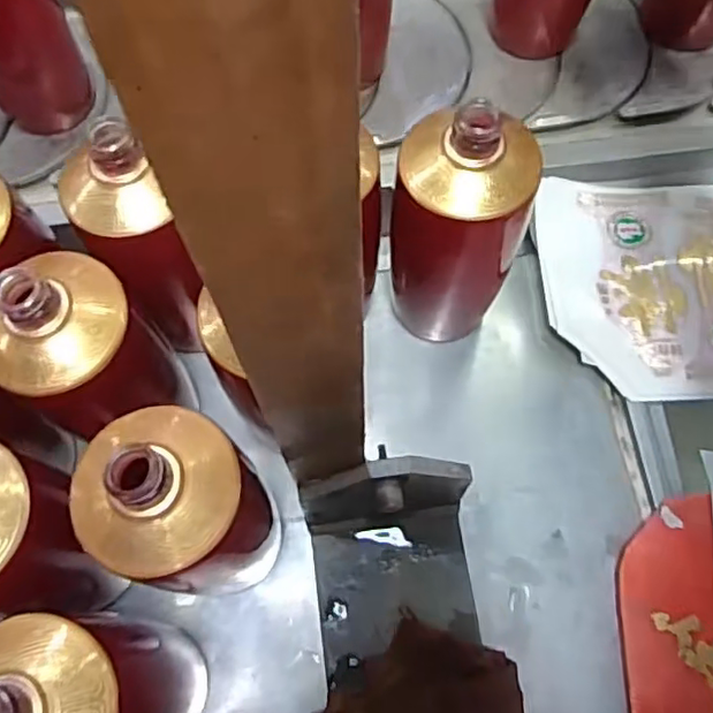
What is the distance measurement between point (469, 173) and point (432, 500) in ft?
0.682

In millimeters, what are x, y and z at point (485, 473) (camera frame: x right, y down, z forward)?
(99, 90, 534)

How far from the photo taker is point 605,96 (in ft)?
1.854

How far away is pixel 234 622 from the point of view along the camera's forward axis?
1.488ft

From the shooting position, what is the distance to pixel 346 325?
8.22 inches

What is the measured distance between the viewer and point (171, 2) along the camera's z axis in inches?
3.84

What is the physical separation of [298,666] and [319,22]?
0.421 metres

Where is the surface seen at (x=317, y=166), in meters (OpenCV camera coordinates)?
(-0.008, -0.038, 0.138)

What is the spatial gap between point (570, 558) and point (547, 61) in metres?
0.395

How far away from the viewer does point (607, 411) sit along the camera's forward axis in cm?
50.3

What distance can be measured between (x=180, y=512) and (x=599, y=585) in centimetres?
29.6

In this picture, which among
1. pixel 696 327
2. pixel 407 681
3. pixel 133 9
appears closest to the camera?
pixel 133 9

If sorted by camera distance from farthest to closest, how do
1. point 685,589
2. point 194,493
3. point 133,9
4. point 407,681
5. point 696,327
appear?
1. point 696,327
2. point 685,589
3. point 407,681
4. point 194,493
5. point 133,9

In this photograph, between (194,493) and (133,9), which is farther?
(194,493)

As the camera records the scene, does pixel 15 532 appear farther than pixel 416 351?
No

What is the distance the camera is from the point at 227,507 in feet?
1.020

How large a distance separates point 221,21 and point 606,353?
456 mm

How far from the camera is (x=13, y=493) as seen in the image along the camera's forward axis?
316 millimetres

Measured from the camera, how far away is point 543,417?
1.709 feet

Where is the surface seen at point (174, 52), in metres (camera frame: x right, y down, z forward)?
(-0.028, -0.046, 0.105)

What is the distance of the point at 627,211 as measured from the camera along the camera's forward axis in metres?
0.546

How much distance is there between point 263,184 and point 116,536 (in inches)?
8.45
